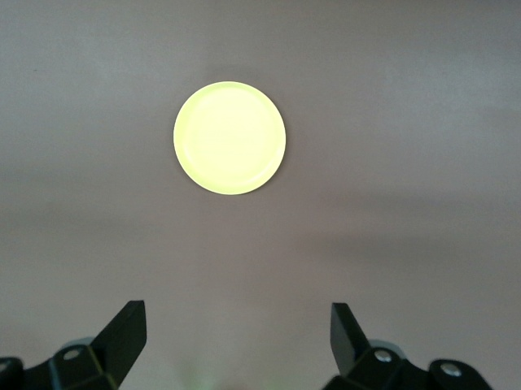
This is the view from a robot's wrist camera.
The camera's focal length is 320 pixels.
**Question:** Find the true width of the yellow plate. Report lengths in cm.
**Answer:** 18.6

